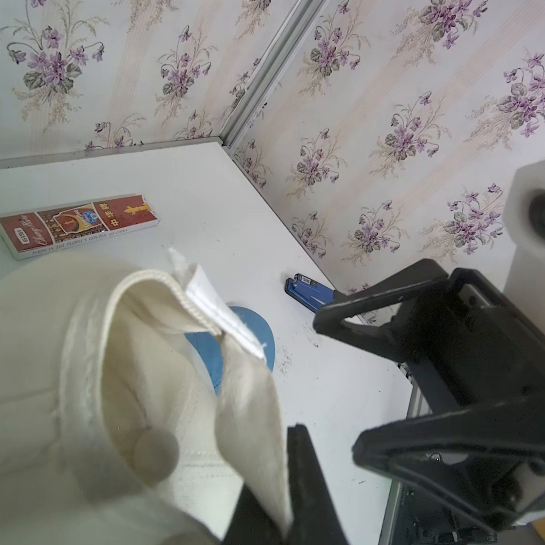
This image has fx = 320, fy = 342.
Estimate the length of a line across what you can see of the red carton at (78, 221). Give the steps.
Actual span ≈ 5.5 cm
Edges: (74, 203), (83, 242)
Span in pixels = √((83 − 74)² + (242 − 203)²) = 40 px
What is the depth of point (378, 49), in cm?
64.5
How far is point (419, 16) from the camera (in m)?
0.600
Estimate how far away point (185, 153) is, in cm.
66.4
